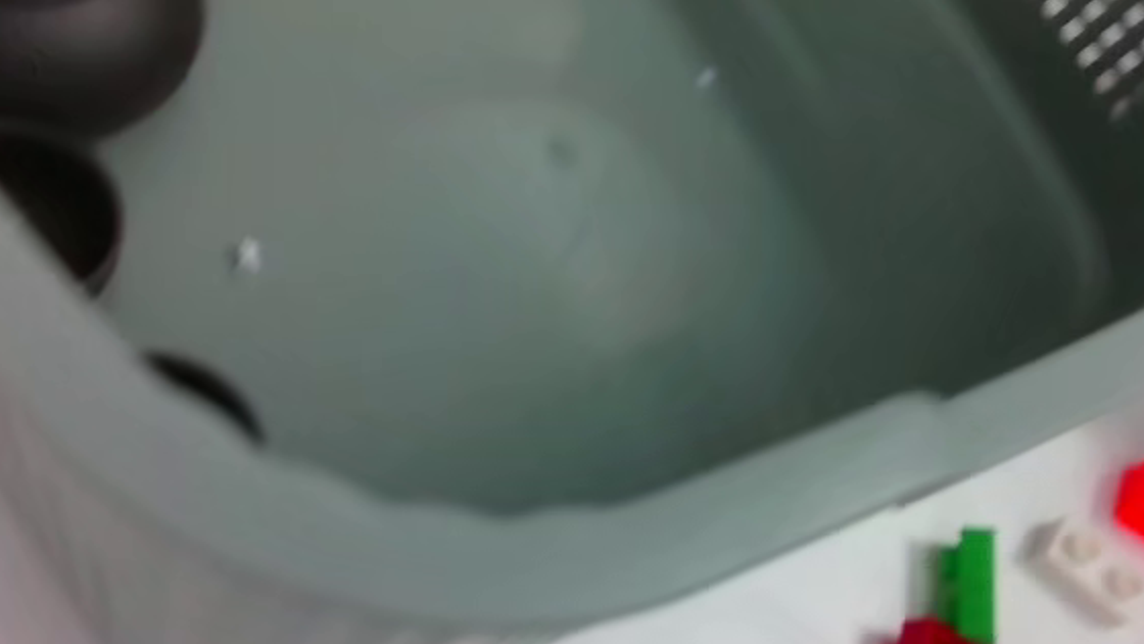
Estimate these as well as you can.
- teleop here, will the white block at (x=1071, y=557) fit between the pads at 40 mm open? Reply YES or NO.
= YES
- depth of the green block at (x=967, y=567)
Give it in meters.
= 0.342
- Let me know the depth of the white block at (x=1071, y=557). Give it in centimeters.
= 35.5
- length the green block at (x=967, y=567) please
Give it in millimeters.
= 30
